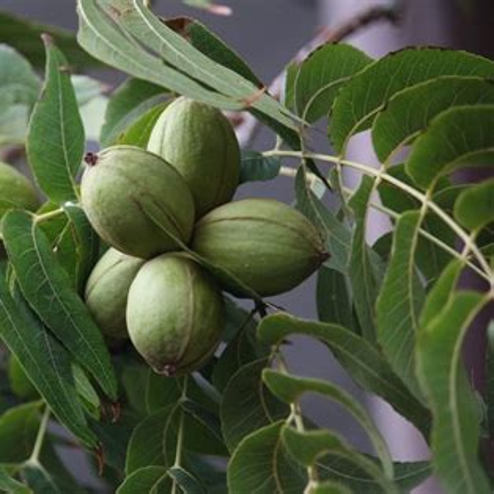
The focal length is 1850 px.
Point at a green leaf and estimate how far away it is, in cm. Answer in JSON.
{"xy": [22, 335], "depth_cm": 59.2}
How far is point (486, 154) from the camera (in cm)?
54.7
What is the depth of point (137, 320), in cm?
58.4
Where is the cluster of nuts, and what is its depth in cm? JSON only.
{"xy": [195, 221], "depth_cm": 61.1}
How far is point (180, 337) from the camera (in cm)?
57.9
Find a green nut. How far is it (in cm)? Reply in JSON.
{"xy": [260, 246], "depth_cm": 58.8}
